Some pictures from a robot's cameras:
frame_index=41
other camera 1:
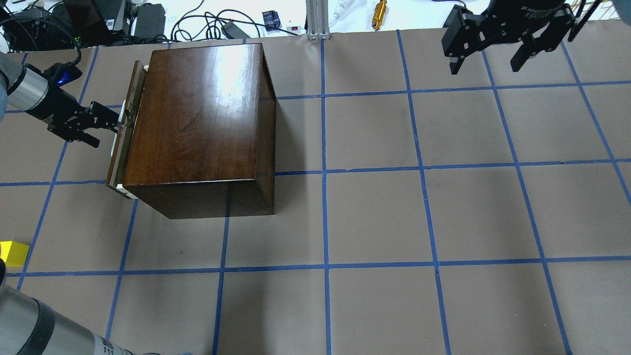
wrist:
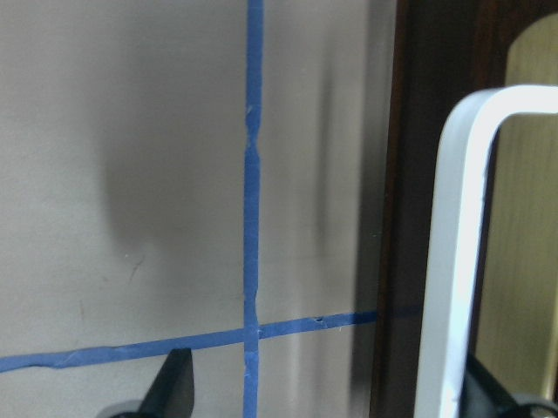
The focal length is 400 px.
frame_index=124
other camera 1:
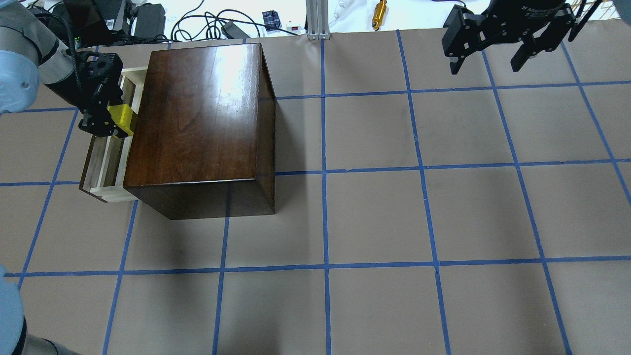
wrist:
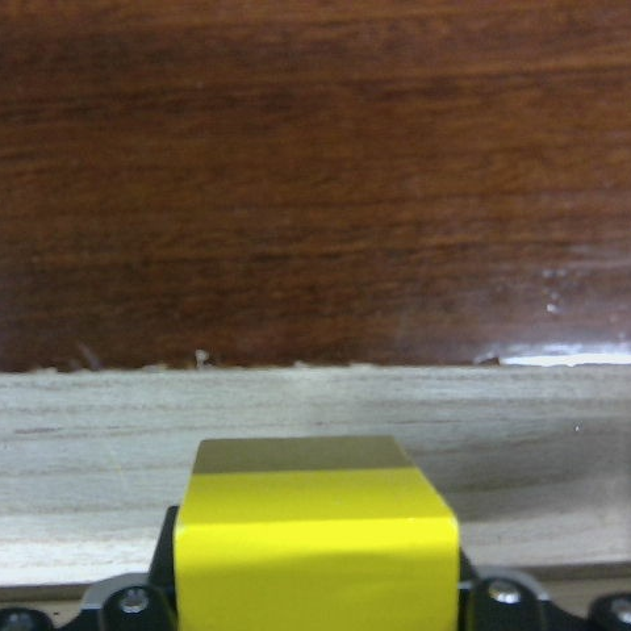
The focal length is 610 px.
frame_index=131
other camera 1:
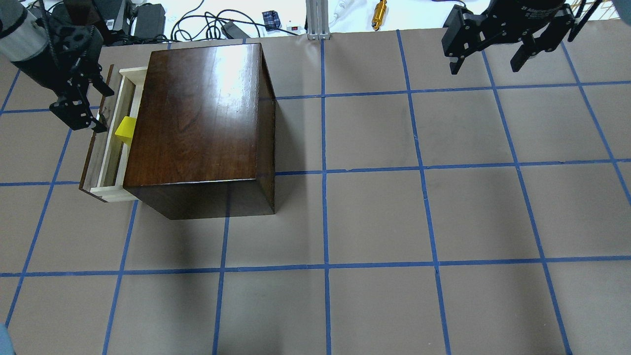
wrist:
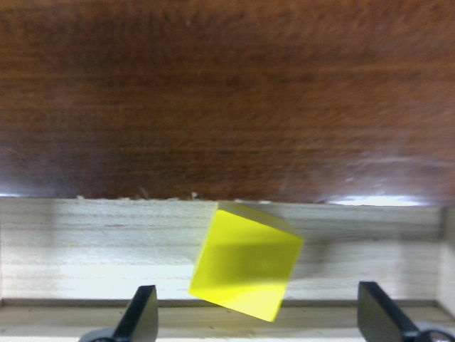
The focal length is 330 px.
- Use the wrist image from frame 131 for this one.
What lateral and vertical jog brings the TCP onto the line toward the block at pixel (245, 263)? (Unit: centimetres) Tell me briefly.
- About 0.3 cm to the left and 0.2 cm up.
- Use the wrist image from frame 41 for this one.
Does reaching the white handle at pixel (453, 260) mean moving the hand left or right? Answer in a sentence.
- That's right.
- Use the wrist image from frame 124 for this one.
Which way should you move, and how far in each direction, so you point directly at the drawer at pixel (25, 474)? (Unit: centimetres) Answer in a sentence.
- The move is 8.8 cm to the left and 0.0 cm up.
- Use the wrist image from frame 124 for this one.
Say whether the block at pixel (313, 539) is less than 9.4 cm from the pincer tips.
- Yep.
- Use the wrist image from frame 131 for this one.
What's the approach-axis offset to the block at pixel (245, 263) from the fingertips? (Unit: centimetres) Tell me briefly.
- Around 2.9 cm forward.
